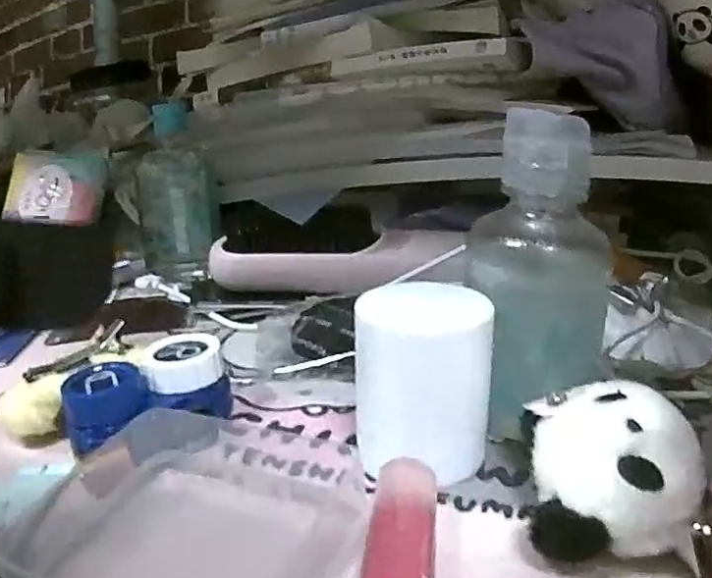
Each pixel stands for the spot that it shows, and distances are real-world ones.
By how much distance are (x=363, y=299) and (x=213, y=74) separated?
1.223 ft

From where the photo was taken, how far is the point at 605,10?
347 millimetres

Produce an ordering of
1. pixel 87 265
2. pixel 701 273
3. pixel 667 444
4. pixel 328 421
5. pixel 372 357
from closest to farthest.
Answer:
1. pixel 87 265
2. pixel 667 444
3. pixel 372 357
4. pixel 328 421
5. pixel 701 273

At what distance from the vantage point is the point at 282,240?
1.066 ft

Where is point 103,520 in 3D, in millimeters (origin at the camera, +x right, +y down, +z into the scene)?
(-76, 64, 158)

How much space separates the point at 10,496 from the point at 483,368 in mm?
154

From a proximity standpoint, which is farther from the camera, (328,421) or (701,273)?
(701,273)

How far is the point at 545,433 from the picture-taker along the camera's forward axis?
0.154m

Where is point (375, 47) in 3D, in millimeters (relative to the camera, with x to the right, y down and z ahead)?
(11, -166, 385)

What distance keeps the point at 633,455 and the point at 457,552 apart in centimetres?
5.2

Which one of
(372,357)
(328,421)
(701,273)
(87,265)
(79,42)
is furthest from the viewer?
(79,42)

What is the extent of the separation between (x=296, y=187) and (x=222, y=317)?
86 millimetres

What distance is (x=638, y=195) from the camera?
1.251ft

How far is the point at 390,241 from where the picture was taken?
1.063ft

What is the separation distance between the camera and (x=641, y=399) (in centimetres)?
15.2

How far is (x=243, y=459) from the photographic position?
185mm

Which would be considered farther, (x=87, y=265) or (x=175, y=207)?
(x=175, y=207)

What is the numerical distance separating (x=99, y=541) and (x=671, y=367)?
23.1cm

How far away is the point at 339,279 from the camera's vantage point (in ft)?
1.044

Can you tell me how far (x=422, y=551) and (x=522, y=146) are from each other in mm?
119

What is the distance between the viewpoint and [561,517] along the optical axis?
5.16 inches

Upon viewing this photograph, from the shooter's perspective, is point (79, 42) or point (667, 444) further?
point (79, 42)

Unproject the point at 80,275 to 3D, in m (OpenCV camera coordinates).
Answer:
(-0.048, -0.005, 0.099)
